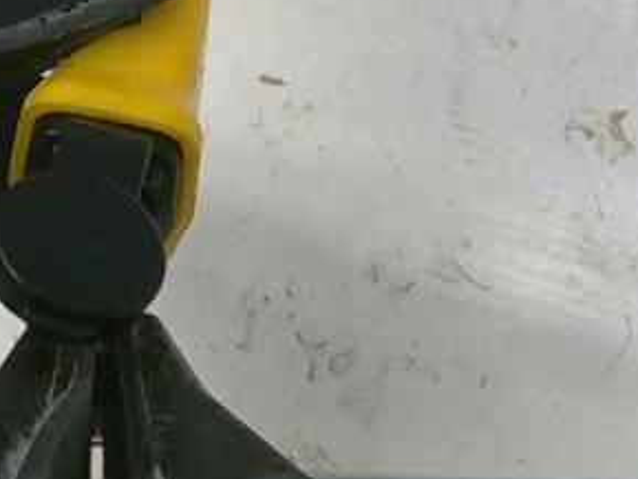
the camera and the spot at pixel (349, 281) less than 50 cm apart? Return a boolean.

true

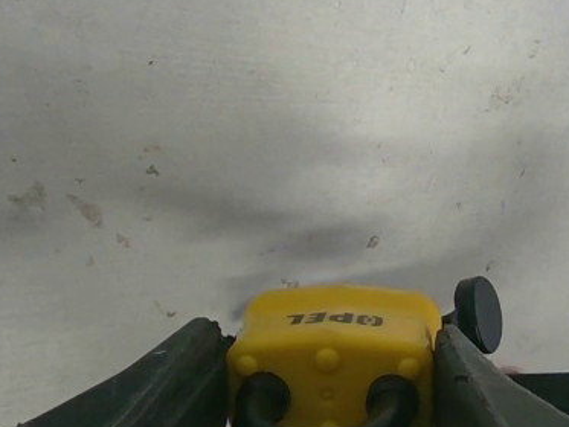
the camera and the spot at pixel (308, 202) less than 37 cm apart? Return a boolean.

true

